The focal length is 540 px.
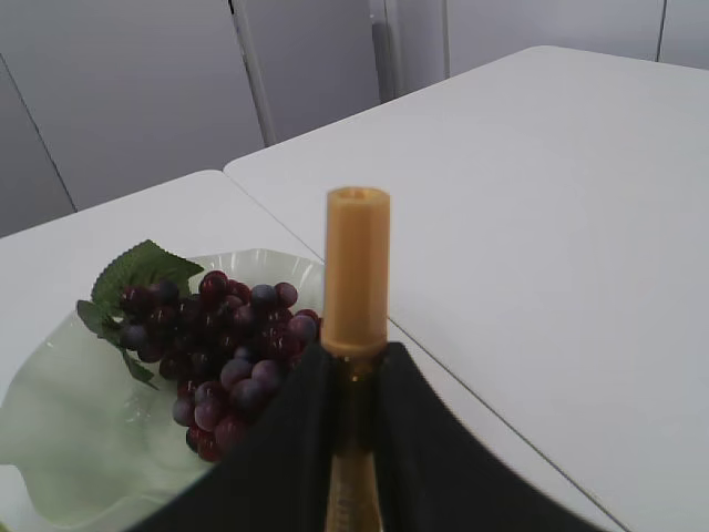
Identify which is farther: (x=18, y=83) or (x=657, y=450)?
(x=18, y=83)

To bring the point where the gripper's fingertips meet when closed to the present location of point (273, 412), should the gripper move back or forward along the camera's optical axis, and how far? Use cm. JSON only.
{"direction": "back", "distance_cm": 3.2}

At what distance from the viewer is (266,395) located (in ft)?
0.955

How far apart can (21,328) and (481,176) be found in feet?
1.513

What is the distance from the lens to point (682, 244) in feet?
1.429

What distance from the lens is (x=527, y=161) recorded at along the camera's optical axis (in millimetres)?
597

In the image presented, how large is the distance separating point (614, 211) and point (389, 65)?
1032mm

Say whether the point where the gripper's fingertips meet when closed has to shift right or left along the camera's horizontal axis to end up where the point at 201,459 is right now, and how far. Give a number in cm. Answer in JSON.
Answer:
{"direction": "left", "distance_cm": 9.1}

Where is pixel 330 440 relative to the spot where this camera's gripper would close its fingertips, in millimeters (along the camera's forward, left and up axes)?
(-20, 4, -11)

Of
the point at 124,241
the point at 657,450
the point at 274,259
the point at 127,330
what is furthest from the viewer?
the point at 124,241

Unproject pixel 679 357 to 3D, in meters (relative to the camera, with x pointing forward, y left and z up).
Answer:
(0.342, -0.201, -0.070)

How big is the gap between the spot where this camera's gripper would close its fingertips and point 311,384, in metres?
0.025

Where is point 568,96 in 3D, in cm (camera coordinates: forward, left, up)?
(73.5, -28.5, 19.9)

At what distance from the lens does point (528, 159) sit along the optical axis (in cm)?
60.2

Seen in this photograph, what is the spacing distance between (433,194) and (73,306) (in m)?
0.359

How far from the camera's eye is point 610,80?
30.01 inches

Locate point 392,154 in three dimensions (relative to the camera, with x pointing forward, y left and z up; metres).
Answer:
(0.667, -0.044, 0.112)

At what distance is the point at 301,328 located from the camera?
0.322m

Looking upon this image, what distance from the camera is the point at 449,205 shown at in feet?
1.781

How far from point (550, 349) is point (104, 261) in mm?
429

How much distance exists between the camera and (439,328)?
1.303 feet

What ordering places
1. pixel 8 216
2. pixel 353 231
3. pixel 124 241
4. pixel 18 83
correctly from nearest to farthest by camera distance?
pixel 353 231 → pixel 124 241 → pixel 18 83 → pixel 8 216

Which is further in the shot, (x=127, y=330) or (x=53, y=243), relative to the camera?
(x=53, y=243)

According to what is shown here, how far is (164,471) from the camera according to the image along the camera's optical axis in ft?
1.055

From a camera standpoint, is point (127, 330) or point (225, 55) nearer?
point (127, 330)

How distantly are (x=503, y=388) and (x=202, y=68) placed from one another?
902 mm

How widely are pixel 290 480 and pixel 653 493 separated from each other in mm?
272
